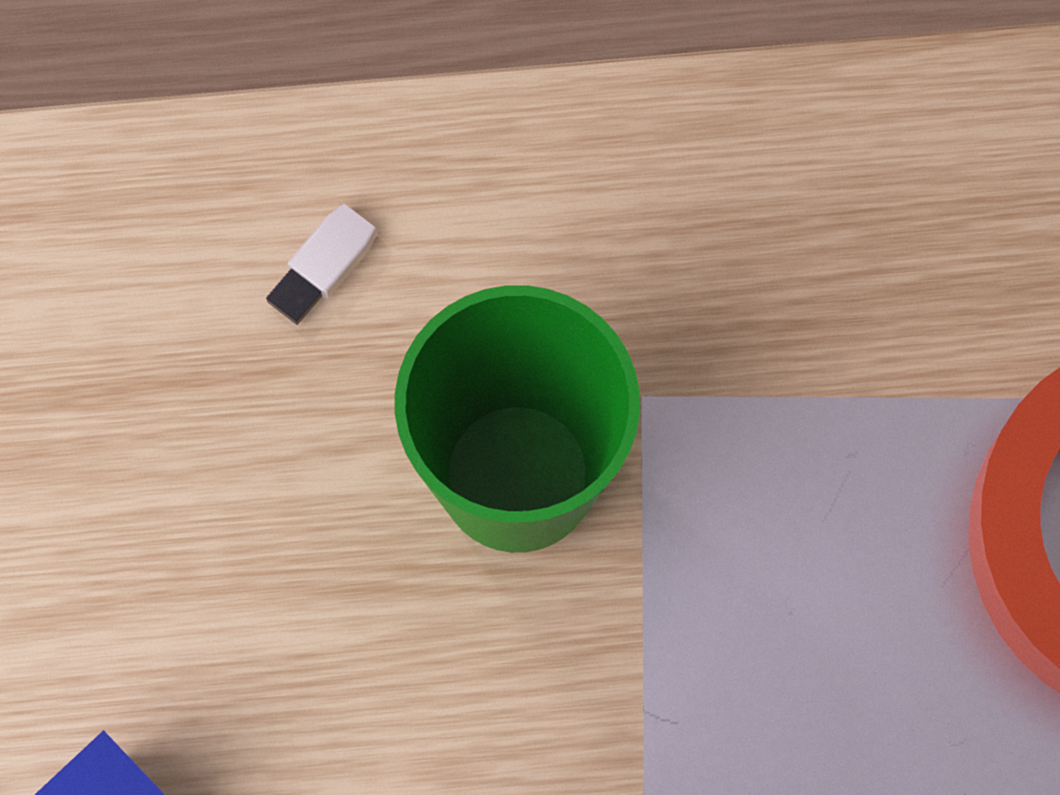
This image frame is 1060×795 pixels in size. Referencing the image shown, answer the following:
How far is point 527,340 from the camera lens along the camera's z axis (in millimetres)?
815

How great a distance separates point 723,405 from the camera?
2.840 feet

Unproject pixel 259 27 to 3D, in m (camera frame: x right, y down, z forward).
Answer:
(-0.168, -0.230, 1.810)

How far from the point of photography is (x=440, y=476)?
0.83 meters

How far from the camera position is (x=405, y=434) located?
776mm

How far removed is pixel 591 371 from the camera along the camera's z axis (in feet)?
2.66

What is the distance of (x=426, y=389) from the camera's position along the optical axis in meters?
0.80

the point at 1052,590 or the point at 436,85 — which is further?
the point at 436,85

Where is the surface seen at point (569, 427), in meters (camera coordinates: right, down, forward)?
(0.012, 0.009, 0.857)

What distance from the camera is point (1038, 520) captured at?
0.83 m

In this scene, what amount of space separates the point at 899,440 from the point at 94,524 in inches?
9.42

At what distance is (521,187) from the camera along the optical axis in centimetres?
88.4

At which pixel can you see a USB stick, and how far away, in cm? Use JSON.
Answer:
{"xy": [322, 262], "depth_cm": 86.9}

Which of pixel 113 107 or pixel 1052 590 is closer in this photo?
pixel 1052 590

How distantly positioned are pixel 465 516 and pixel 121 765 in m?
0.12

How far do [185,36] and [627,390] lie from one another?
107.9 centimetres
